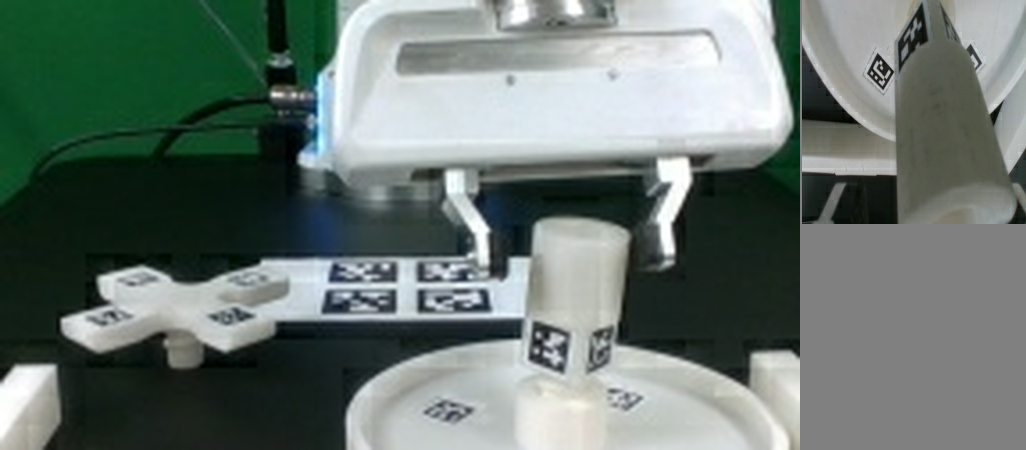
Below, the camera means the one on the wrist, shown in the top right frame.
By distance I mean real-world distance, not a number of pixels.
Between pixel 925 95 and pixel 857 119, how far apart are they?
121 millimetres

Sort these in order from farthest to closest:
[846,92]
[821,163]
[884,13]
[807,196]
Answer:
1. [807,196]
2. [821,163]
3. [846,92]
4. [884,13]

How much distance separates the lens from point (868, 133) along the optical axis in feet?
0.626

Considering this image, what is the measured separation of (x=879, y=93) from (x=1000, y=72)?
12.8cm

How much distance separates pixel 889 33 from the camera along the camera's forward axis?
5.58 inches

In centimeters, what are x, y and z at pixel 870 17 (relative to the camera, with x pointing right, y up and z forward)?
(-3.8, 4.4, 13.5)

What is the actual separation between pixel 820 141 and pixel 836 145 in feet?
0.059

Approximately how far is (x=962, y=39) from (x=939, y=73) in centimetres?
9.3

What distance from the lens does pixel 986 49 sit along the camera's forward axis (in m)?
0.154

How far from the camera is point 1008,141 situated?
0.595 ft

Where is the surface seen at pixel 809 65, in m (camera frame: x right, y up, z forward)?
(-0.106, 0.025, 0.159)

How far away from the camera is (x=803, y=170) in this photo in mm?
182

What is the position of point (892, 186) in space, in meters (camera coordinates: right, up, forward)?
(-0.040, -0.074, 0.271)

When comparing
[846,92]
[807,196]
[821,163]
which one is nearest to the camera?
[846,92]

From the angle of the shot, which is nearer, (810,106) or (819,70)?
(819,70)

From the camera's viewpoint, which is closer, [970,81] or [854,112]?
[970,81]

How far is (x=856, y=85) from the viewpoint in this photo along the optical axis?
0.165 metres

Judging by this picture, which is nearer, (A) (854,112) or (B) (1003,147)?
(A) (854,112)

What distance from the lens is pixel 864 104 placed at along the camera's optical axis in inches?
6.74

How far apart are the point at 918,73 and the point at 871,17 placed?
83 millimetres

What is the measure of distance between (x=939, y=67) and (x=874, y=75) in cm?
10.8

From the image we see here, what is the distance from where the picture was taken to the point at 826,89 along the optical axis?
0.173 m

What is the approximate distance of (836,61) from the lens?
0.496 ft
